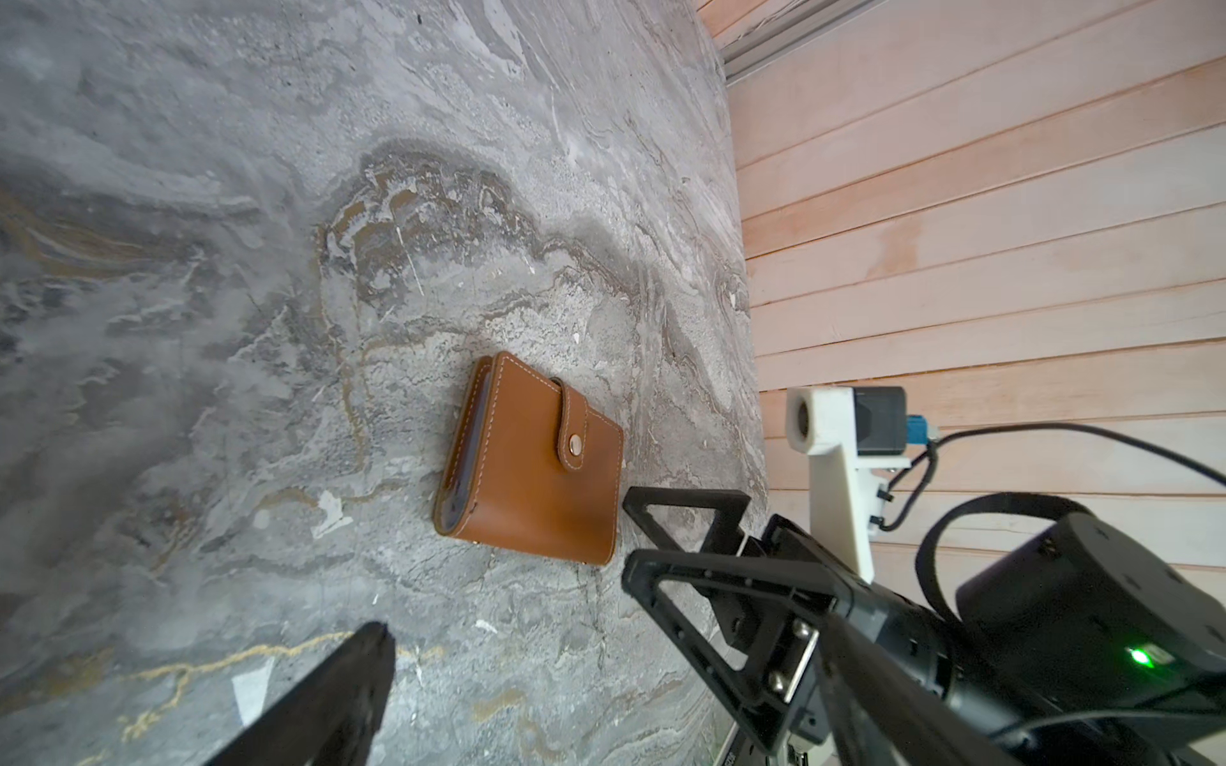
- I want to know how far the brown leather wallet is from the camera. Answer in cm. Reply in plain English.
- I'd say 19.2 centimeters.
